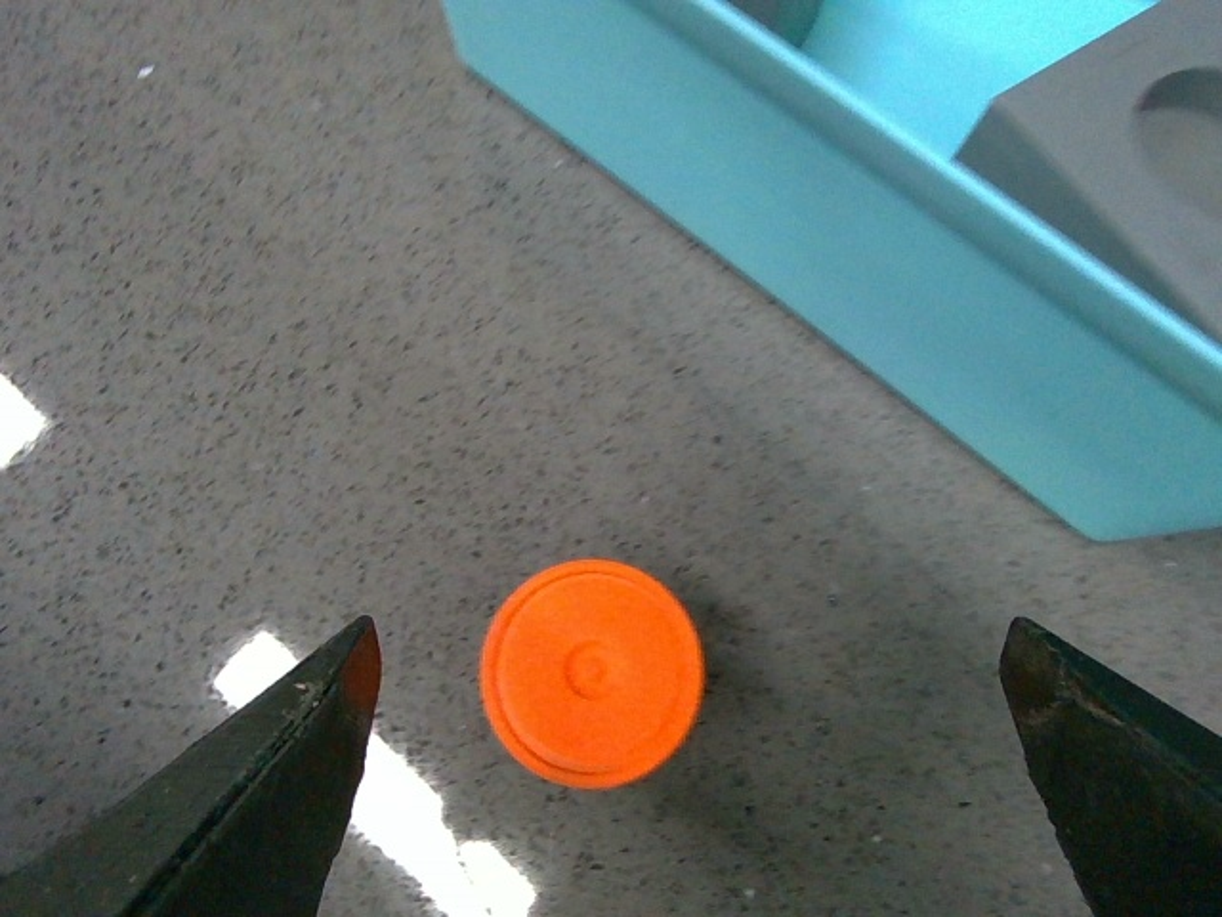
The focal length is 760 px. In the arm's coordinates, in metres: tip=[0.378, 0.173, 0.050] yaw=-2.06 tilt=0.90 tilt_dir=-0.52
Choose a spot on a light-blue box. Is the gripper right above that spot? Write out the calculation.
Light-blue box: at (804, 161)
Going straight down, the gripper lands at: (640, 682)
Gap right in the picture ≈ 0.043 m
Gap up in the picture ≈ 0.132 m
Picture right, in the arm's axes = (cos(yaw), sin(yaw)) = (cos(-2.06), sin(-2.06)) = (-0.470, -0.883)
Picture up, in the arm's axes = (-sin(yaw), cos(yaw)) = (0.883, -0.470)
Move = gap right * picture right + gap up * picture up = 0.043 * (-0.470, -0.883) + 0.132 * (0.883, -0.470) = (0.096, -0.100) m
Target = tip + move = (0.378, 0.173) + (0.096, -0.100) = (0.474, 0.073) m
Distance to move = sqrt(0.096^2 + (-0.100)^2) = 0.139 m
Lined up (within 0.02 m)? 0.139 >= 0.02, so no
